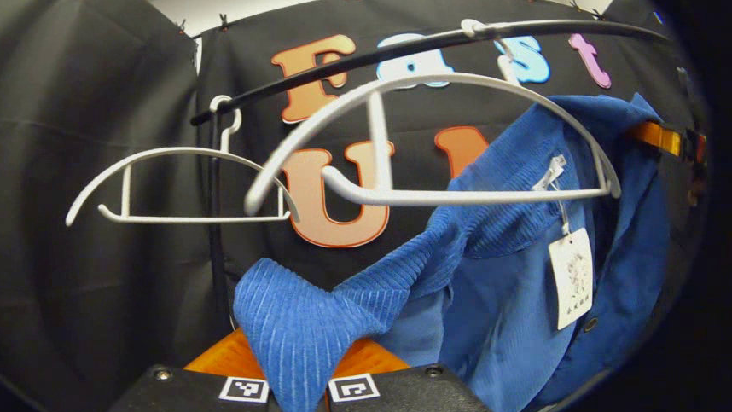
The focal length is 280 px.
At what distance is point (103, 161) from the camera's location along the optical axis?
372 millimetres

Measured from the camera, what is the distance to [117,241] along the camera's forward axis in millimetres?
398

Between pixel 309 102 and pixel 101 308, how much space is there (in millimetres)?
802

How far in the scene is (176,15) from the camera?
3.790 feet

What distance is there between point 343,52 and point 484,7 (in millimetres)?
647

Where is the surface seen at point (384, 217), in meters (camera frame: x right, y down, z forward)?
(0.050, 0.034, 0.727)

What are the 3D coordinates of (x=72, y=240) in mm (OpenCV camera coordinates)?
(-522, 103, 277)

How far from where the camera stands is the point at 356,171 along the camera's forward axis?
72.7 centimetres

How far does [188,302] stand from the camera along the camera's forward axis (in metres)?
0.587

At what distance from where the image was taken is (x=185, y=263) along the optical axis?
615 mm

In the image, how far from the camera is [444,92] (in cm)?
70.6

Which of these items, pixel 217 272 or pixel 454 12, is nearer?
pixel 217 272

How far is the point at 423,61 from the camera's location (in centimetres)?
70.7

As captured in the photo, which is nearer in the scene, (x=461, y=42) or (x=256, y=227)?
(x=461, y=42)

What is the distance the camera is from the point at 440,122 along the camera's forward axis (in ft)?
2.319

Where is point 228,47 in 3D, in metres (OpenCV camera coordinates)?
(-0.467, -0.650, 0.731)

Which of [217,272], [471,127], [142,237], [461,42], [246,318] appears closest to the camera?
[246,318]

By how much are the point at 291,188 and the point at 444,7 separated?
91.4 centimetres

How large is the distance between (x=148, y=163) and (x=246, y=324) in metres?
0.674

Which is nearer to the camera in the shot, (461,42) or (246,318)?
(246,318)

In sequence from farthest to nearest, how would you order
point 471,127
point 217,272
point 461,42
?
1. point 471,127
2. point 217,272
3. point 461,42

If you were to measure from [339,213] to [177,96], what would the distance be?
2.168 ft

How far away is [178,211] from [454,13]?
1180 millimetres
